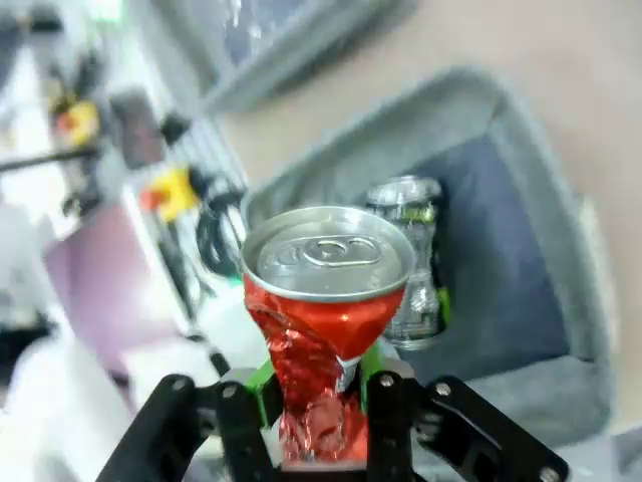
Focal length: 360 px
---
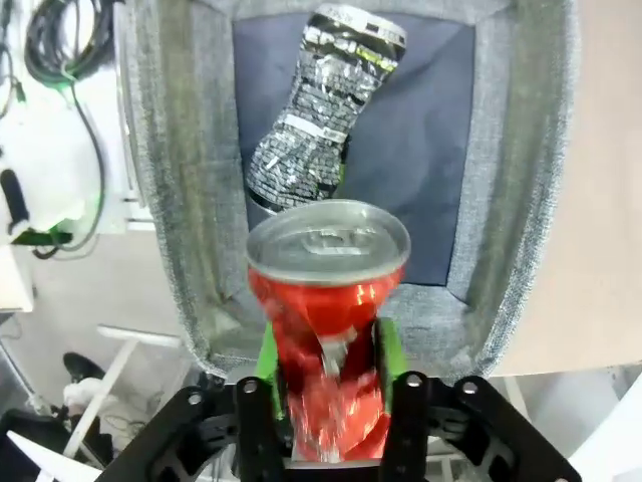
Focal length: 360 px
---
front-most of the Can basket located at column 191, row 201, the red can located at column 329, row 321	red can
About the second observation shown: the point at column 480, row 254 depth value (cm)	26
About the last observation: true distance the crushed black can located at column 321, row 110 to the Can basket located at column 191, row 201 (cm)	10
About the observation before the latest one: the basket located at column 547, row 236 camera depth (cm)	24
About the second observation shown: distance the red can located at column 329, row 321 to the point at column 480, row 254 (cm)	18
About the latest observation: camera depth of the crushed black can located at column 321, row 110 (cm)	19
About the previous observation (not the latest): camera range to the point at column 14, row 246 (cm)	80
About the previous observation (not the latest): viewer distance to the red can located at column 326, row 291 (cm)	10
